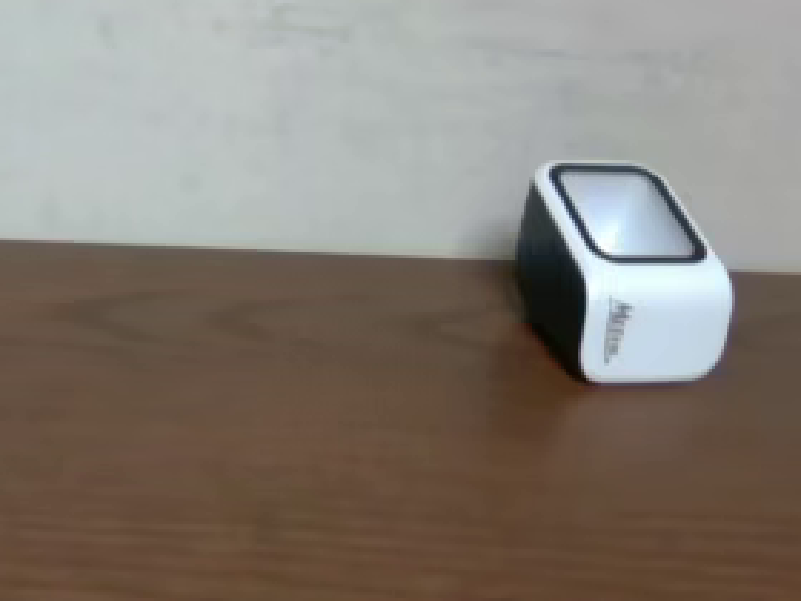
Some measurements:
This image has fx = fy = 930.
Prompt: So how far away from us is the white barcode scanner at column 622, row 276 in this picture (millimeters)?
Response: Approximately 475 mm.

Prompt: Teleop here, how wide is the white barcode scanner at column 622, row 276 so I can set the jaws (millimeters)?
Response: Approximately 113 mm.

